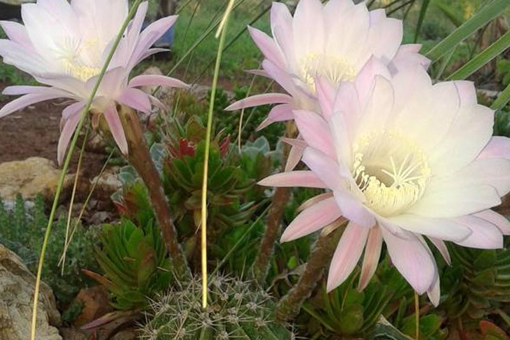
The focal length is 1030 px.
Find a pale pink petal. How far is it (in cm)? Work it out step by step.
Position in the image: (431, 227)
Edges: (387, 218), (470, 234)
Size in pixels = √((470 − 387)² + (234 − 218)²) = 85 px
True size ≈ 5.6 cm
Depth = focal length × true size ÷ size in pixels = 1030 × 5.6 ÷ 85 = 67.9 cm
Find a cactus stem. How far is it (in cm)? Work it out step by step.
Position in the image: (153, 186)
Edges: (123, 106), (185, 277)
Size in pixels = √((185 − 123)² + (277 − 106)²) = 182 px
True size ≈ 14.9 cm
Depth = focal length × true size ÷ size in pixels = 1030 × 14.9 ÷ 182 = 84.3 cm
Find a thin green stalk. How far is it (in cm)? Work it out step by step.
Position in the image: (73, 196)
Edges: (60, 273), (87, 125)
Size in pixels = √((87 − 60)² + (273 − 125)²) = 150 px
True size ≈ 11.4 cm
Depth = focal length × true size ÷ size in pixels = 1030 × 11.4 ÷ 150 = 78.3 cm
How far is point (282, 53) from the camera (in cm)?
77.8
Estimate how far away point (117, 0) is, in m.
0.808
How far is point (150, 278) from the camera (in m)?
0.961
